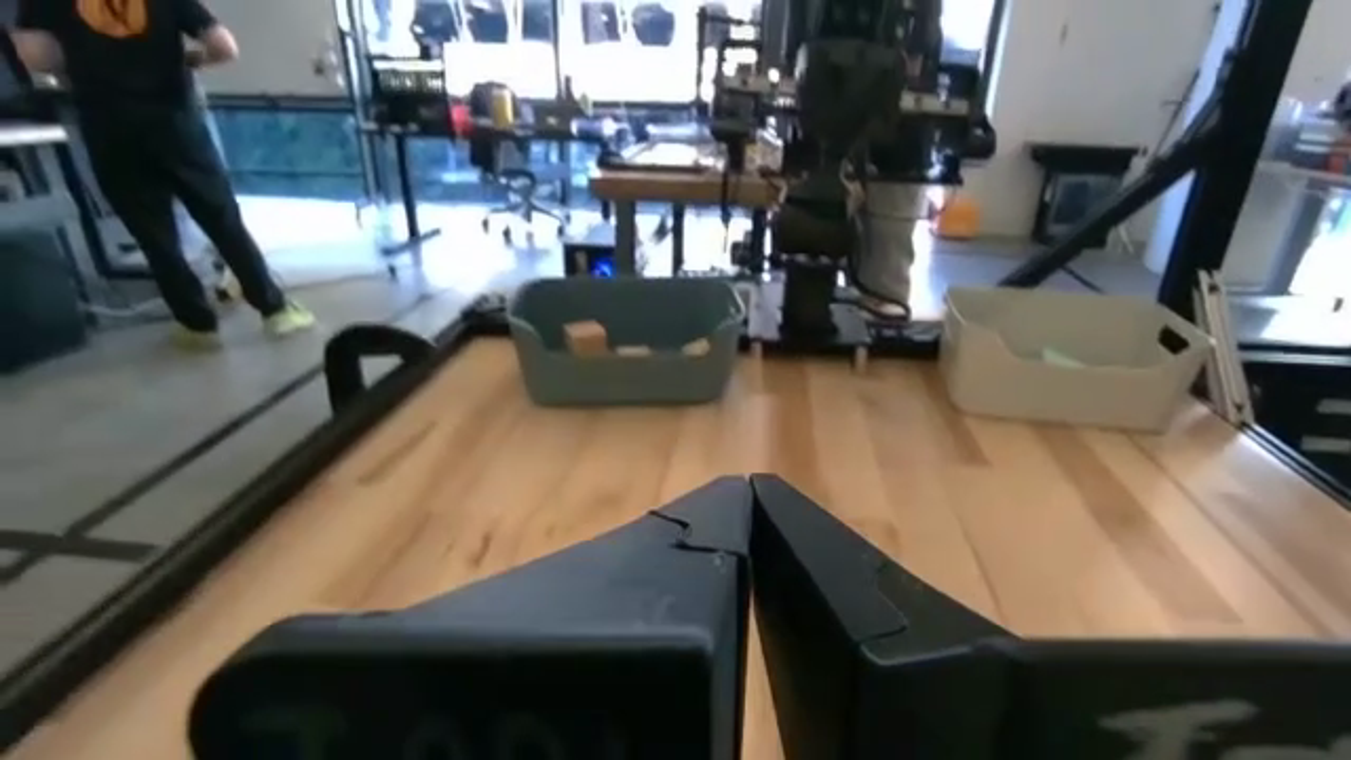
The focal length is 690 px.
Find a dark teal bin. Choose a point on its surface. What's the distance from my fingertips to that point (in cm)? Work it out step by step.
Where the fingertips would meet: at (745, 506), depth ≈ 11.0 cm
Dark teal bin: at (655, 313), depth ≈ 68.4 cm
Ahead = object depth - fingertip depth = 68.4 - 11.0 = 57.4 cm
Right of the fingertips ≈ -3.7 cm
Down from the fingertips ≈ -9.2 cm
Distance = sqrt(ahead^2 + right^2 + down^2) = sqrt(57.4^2 + (-3.7)^2 + (-9.2)^2) = 58.3 cm
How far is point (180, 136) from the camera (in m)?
2.485
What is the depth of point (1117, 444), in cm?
55.4
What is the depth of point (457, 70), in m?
4.094
